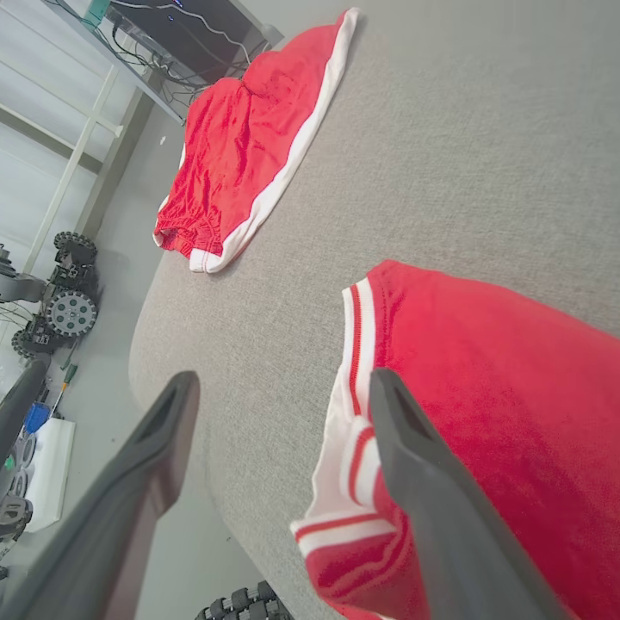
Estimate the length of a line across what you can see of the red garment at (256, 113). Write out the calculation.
True size: about 22.9 cm
Endpoints: (181, 252), (300, 34)
Size in pixels = sqrt((300 - 181)^2 + (252 - 34)^2) = 248 px
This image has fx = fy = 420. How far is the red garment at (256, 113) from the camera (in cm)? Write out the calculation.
Distance from the camera = focal length * true size / size in pixels = 420 * 22.9 / 248 = 38.8 cm
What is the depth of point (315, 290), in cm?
27.7
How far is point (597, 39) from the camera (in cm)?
18.6
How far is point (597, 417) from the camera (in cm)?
12.6
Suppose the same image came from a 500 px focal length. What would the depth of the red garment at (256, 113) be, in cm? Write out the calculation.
Distance from the camera = focal length * true size / size in pixels = 500 * 22.9 / 248 = 46.2 cm
